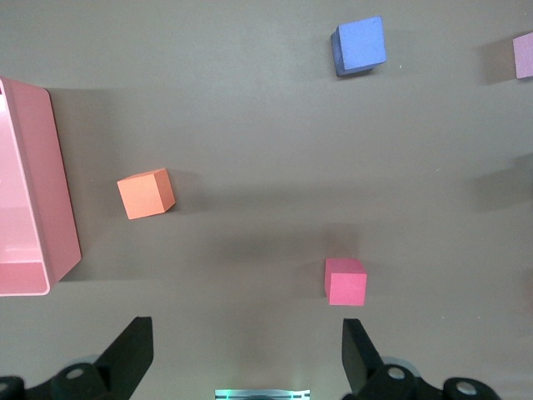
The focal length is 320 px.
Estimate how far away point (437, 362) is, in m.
0.64
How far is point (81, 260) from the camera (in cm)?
59.8
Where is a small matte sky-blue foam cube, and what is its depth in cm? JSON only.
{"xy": [358, 41], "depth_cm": 43.4}
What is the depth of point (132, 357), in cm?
12.9
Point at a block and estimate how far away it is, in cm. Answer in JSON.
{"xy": [146, 193], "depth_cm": 49.4}
